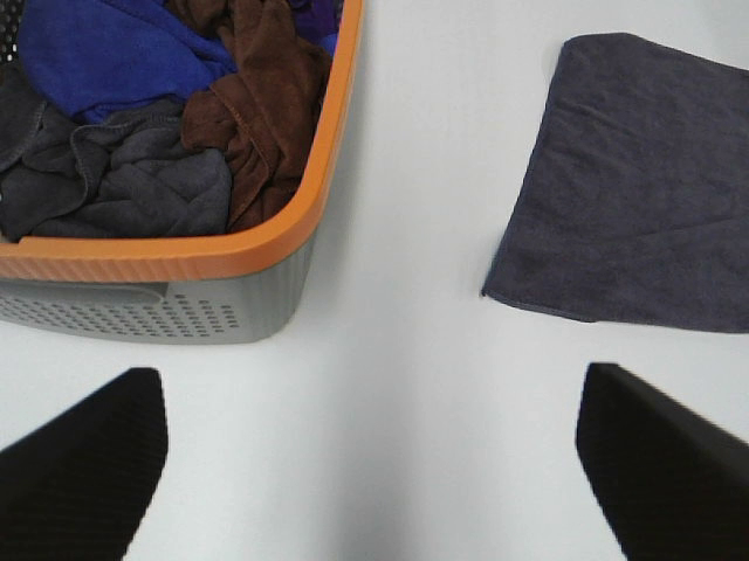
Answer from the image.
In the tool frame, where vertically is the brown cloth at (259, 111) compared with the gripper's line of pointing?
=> up 0.023 m
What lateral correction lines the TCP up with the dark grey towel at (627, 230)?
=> right 0.219 m
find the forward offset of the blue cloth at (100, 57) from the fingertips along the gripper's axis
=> around 0.337 m
